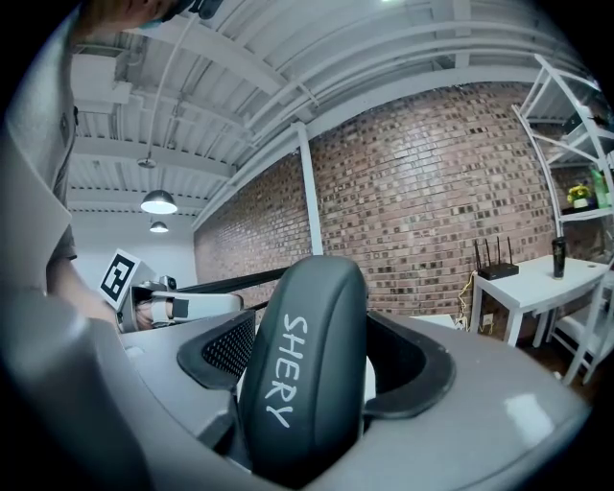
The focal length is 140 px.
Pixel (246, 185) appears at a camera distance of two hundred thirty-three centimetres.
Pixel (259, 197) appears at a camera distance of two hundred eight centimetres.
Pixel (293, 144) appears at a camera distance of one hundred sixty-four centimetres.
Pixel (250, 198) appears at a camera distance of two hundred twenty-two centimetres.
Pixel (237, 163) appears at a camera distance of two hundred fifty-four centimetres.
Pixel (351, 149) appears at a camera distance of one hundred twenty-two centimetres.
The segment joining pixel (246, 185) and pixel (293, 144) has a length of one hundred sixteen centimetres.
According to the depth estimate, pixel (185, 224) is four hundred fifty-four centimetres from the camera.
